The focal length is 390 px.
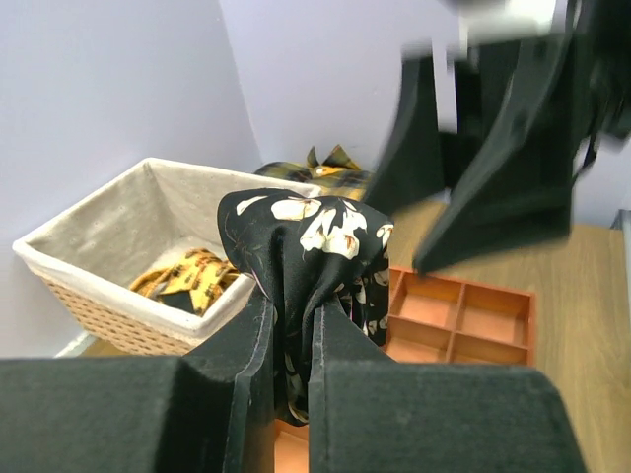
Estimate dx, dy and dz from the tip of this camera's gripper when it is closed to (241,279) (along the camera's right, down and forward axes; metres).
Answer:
(-0.074, 0.021, 0.252)

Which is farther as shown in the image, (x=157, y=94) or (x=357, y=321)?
(x=157, y=94)

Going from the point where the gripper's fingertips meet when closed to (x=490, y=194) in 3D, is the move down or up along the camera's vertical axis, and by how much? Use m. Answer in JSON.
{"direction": "up", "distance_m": 0.041}

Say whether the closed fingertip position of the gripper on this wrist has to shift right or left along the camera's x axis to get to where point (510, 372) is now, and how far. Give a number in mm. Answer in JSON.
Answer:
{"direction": "right", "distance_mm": 23}

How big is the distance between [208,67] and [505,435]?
84.6 cm

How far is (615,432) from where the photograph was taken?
15.90 inches

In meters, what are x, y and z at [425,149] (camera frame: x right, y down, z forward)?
(0.072, -0.062, 0.258)

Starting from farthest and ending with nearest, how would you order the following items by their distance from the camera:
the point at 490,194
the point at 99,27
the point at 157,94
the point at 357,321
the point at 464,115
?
the point at 157,94, the point at 99,27, the point at 464,115, the point at 490,194, the point at 357,321

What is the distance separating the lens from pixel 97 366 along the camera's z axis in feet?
0.110

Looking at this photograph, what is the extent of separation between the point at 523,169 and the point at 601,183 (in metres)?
0.588

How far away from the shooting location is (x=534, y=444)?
29mm

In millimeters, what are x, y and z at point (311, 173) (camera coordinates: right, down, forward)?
(-15, -141, 811)

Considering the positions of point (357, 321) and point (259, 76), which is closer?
point (357, 321)

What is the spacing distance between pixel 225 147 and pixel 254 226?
77.8 centimetres

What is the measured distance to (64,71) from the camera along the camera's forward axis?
1.763ft

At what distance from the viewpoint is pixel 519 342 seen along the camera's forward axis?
0.491m

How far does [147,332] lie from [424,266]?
38.8cm

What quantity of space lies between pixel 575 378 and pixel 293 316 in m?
0.482

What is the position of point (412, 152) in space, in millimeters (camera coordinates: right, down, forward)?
(62, -59, 255)

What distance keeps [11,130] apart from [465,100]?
21.92 inches

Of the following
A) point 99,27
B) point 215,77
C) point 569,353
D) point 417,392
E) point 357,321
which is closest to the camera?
point 417,392

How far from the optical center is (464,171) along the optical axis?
0.251m

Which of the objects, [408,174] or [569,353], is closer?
[408,174]

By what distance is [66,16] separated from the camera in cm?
52.6

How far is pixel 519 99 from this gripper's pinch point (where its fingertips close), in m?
0.130

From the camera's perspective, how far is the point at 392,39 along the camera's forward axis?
2.118 feet

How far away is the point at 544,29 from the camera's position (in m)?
0.164
